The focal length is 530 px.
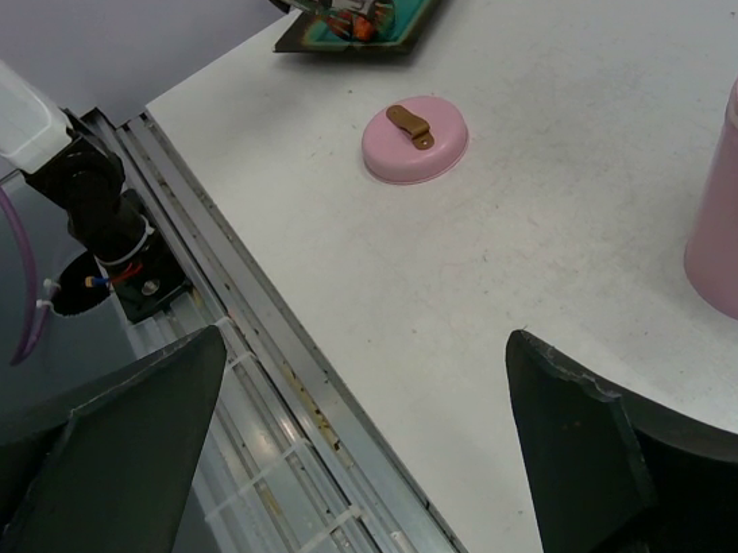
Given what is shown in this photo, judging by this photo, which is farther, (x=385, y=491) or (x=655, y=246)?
(x=655, y=246)

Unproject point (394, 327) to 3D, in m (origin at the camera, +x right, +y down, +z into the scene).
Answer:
(0.021, 0.042, 0.433)

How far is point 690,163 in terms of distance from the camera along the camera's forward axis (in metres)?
0.436

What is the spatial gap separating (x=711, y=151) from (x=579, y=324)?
0.202 m

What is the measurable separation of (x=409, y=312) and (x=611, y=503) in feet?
1.170

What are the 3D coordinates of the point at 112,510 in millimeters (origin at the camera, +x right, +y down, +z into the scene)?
(-44, 40, 91)

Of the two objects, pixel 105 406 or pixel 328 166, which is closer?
pixel 105 406

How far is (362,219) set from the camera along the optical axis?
0.513m

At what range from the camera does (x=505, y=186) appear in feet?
1.580

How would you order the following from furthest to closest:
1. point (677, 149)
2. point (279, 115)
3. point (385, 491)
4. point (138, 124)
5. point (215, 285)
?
point (138, 124) → point (279, 115) → point (215, 285) → point (677, 149) → point (385, 491)

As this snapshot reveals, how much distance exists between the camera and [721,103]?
0.460m

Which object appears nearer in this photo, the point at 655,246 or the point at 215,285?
the point at 655,246

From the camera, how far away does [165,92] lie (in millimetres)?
828

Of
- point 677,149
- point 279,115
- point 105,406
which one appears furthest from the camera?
point 279,115

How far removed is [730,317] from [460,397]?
0.196 metres

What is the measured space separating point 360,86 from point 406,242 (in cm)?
25.6

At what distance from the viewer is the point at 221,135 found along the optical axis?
0.665 m

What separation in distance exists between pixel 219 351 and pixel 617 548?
0.355 ft

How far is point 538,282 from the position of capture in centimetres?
41.7

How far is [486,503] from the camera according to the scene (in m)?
0.337

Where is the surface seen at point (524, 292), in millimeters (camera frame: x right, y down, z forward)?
(123, 12, 416)

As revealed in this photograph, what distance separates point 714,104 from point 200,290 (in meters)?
0.512

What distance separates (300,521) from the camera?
14.62 inches
